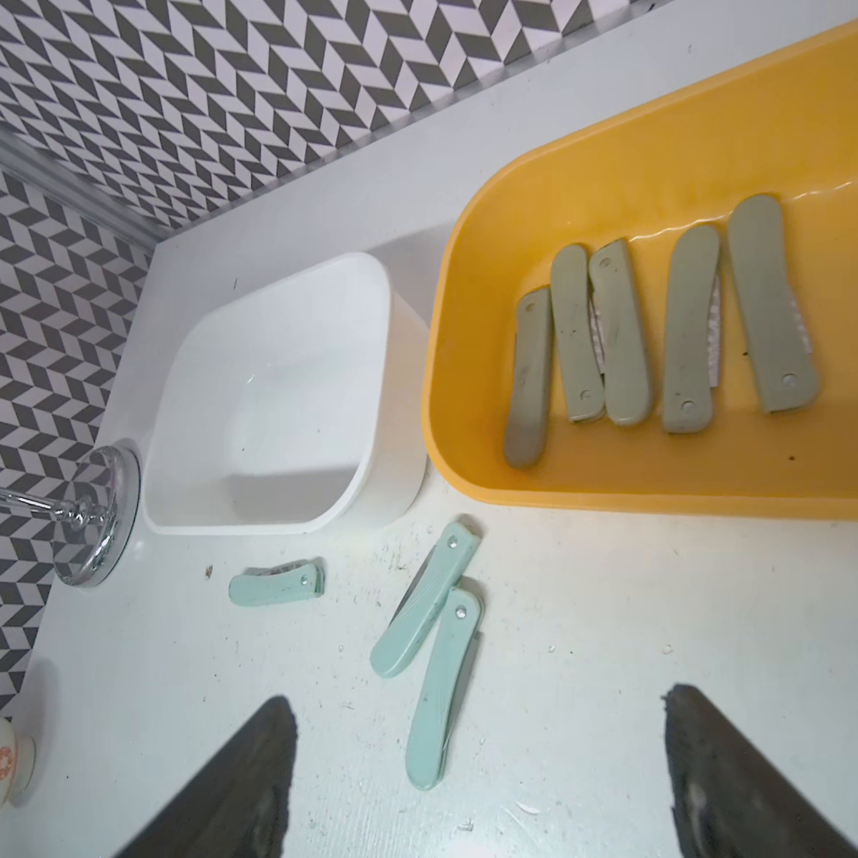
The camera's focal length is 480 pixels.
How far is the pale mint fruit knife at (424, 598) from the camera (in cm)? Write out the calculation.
Actual span ≈ 9.3 cm
Endpoints: (379, 676), (466, 527)
Span in pixels = √((466 − 379)² + (676 − 527)²) = 173 px
Distance from the camera = focal length × actual span ÷ span in pixels = 480 × 9.3 ÷ 173 = 25.8 cm
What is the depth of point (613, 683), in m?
0.213
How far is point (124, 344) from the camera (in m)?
0.695
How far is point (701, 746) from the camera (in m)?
0.077
